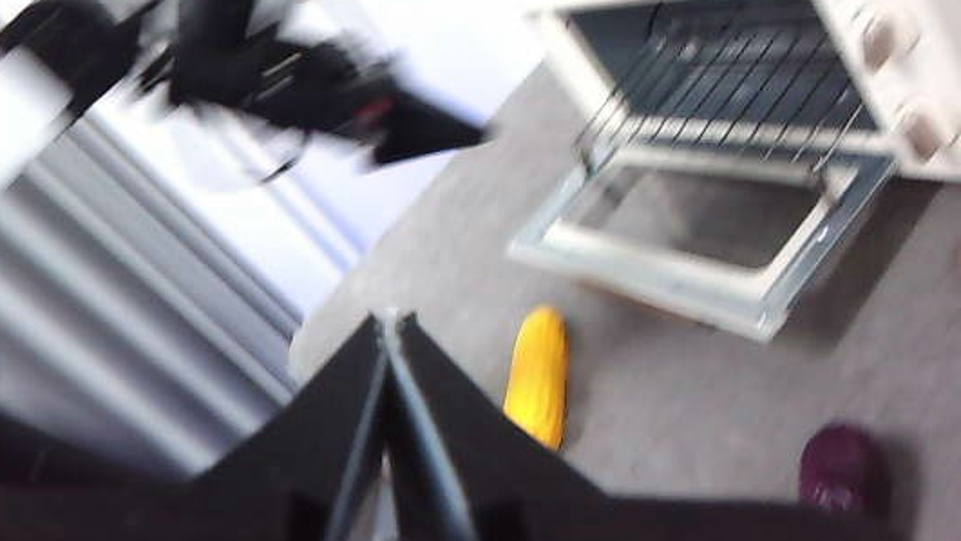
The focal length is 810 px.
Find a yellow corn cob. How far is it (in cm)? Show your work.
Pixel: (536, 386)
Edge pixels: (510, 374), (564, 379)
Size in pixels = √((564 - 510)² + (379 - 374)²) = 54 px
True size ≈ 4.2 cm
Depth = focal length · true size / size in pixels = 810 · 4.2 / 54 = 63.0 cm
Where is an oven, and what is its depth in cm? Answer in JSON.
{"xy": [753, 109], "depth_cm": 72.1}
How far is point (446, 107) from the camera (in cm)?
49.2
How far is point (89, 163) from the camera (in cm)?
146.2
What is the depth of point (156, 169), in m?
1.517
